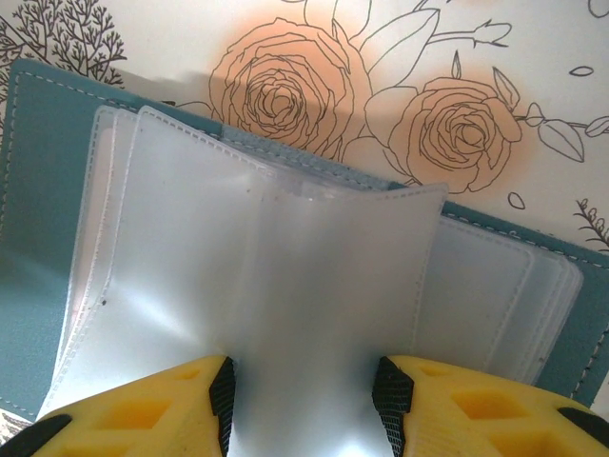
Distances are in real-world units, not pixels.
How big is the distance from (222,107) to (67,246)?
0.06 m

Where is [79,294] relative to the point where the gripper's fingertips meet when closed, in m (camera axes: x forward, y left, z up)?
(0.007, 0.063, 0.018)

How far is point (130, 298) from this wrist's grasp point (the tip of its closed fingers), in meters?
0.05

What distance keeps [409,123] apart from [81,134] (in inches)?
3.25

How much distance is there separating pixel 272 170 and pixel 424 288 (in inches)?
1.71

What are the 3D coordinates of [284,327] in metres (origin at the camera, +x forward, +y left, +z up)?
(0.084, 0.005, -0.022)

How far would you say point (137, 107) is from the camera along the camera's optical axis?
0.310 feet

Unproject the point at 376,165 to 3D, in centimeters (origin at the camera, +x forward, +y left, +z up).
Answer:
(8.9, -1.6, 1.5)

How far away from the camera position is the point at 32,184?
100 mm

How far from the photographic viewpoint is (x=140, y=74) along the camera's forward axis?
9.6 centimetres

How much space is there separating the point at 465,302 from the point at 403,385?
2.3 centimetres

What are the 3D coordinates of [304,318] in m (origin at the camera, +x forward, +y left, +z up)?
(0.083, 0.001, -0.020)

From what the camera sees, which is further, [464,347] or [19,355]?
[19,355]

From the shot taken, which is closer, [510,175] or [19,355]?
[510,175]

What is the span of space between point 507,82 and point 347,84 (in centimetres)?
3.5

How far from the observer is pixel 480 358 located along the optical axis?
0.08 meters

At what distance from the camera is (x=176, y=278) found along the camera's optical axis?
0.298ft

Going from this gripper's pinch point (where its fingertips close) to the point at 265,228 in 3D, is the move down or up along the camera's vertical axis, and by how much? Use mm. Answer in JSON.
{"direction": "up", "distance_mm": 36}

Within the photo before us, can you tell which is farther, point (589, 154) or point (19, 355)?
point (19, 355)

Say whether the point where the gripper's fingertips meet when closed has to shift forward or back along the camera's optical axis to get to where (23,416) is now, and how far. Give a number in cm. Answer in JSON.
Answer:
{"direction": "forward", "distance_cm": 2.3}

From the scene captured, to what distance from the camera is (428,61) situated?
83 mm

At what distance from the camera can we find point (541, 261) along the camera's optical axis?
78mm

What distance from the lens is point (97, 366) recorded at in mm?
101

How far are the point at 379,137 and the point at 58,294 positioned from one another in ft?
0.32

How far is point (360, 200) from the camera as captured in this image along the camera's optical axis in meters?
0.08
